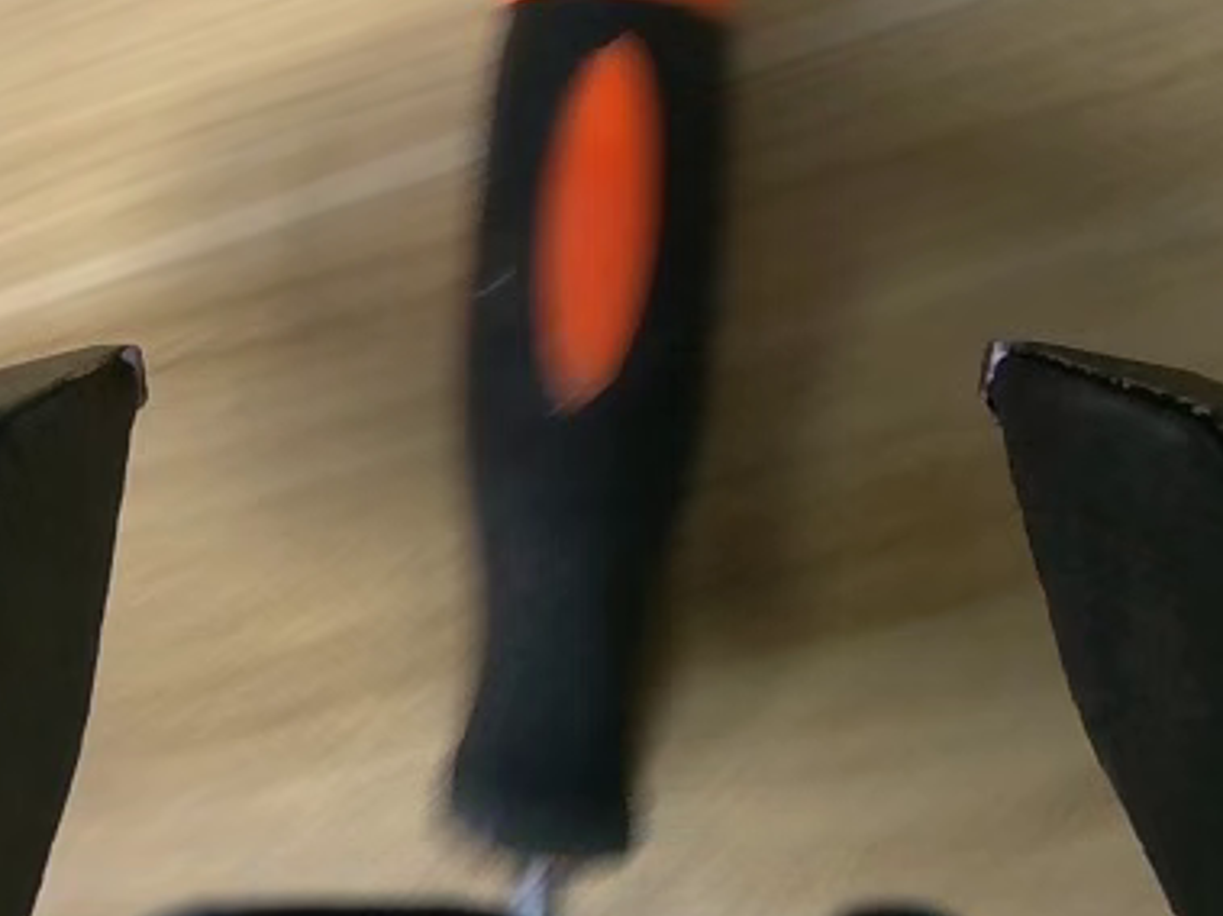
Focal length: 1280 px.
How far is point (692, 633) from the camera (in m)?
0.130
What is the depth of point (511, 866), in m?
0.131
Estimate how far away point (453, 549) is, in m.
0.137
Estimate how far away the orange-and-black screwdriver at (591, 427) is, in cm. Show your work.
Physical size: about 2.2 cm
Endpoints: (471, 417), (696, 437)
Apparent size = sqrt((696 - 471)^2 + (437 - 417)^2) = 226 px
Depth = focal length * physical size / apparent size = 1280 * 2.2 / 226 = 12.5 cm
